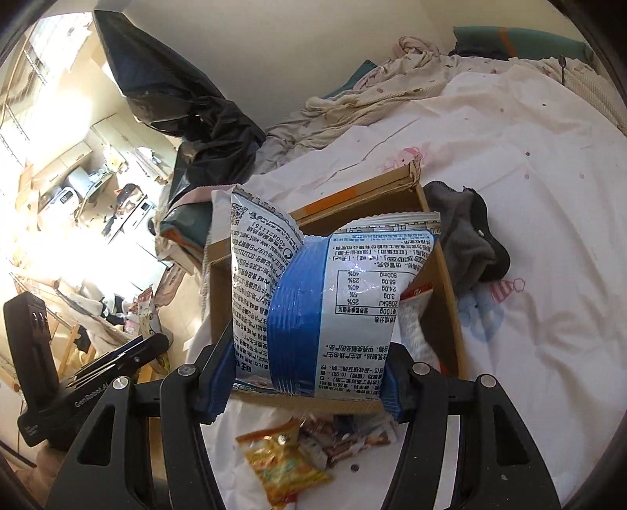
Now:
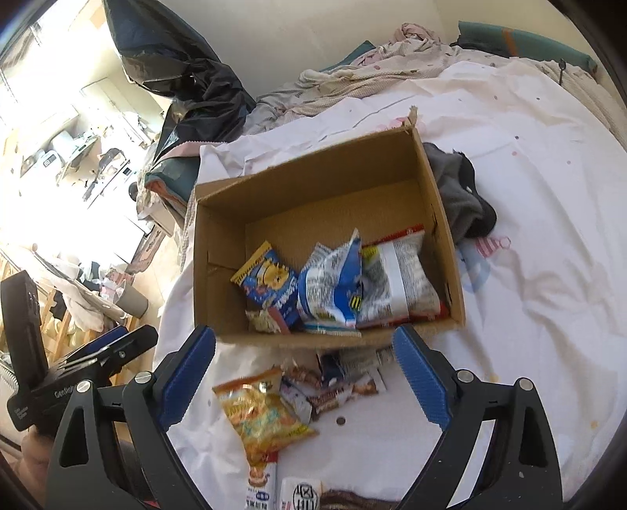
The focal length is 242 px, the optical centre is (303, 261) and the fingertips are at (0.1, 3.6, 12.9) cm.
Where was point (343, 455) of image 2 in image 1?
[357, 496]
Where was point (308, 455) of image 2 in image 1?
[324, 497]
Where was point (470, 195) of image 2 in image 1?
[481, 239]
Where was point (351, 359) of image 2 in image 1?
[364, 414]
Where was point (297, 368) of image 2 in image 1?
[314, 421]
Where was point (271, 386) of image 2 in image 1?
[289, 438]
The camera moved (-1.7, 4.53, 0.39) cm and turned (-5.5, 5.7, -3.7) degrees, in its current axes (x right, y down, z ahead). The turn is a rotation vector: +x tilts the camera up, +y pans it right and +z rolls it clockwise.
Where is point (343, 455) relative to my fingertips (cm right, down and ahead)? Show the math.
Match in image 1: (357, 496)
Lens distortion: too large to triangulate
Depth by eye ≈ 18.9 cm
Right of the camera ≈ 4.1 cm
Down from the camera ≈ 20.2 cm
From the fingertips = (right, down, depth) - fingertips = (4.1, 20.2, 18.9) - (0.1, 3.6, 12.9) = (4.0, 16.6, 6.0) cm
Between the fingers? no
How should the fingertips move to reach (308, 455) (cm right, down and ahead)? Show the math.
Match in image 1: (324, 497)
Lens distortion: too large to triangulate
Depth by eye ≈ 20.1 cm
Right of the camera ≈ 0.5 cm
Down from the camera ≈ 21.2 cm
From the fingertips = (right, down, depth) - fingertips = (0.5, 21.2, 20.1) - (0.1, 3.6, 12.9) = (0.4, 17.6, 7.2) cm
Between the fingers? no
